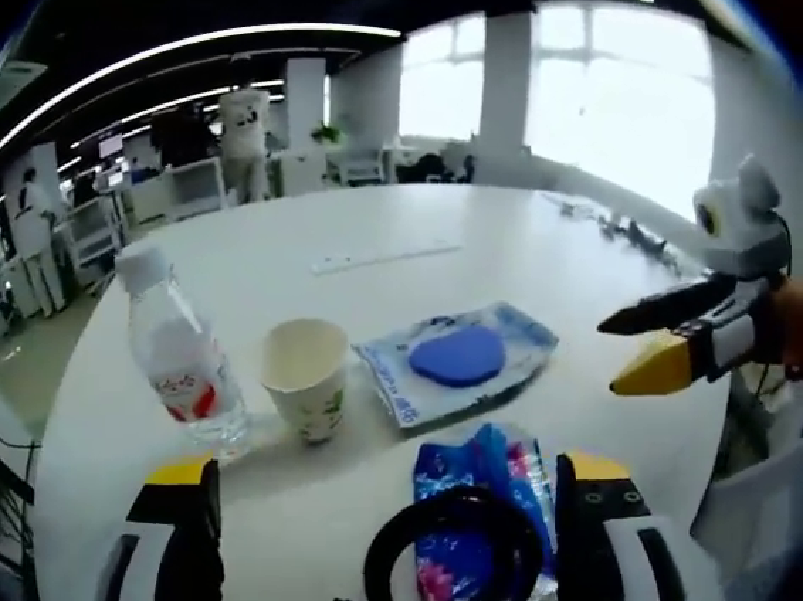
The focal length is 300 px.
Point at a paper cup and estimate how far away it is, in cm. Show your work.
Position in the image: (302, 373)
Opposite edges: (262, 376), (344, 383)
Span in the image = √((344 - 262)² + (383 - 376)²) = 82 px
Actual span ≈ 5.6 cm
Depth = focal length · actual span / span in the image = 300 · 5.6 / 82 = 20.5 cm
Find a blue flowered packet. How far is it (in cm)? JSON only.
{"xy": [416, 401], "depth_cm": 25.8}
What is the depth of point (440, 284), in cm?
43.9
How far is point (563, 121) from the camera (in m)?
1.678
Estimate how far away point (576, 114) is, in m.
1.540
